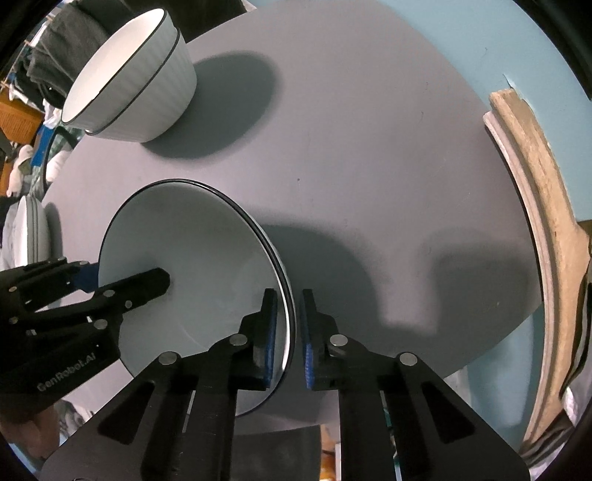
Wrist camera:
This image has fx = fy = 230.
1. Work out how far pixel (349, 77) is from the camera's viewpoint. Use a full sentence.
Seen from the camera, pixel (349, 77) lies at a depth of 134 mm.
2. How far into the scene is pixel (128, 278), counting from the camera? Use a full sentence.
The camera sees pixel (128, 278) at a depth of 109 mm.
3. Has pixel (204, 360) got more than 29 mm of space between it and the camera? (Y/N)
Y
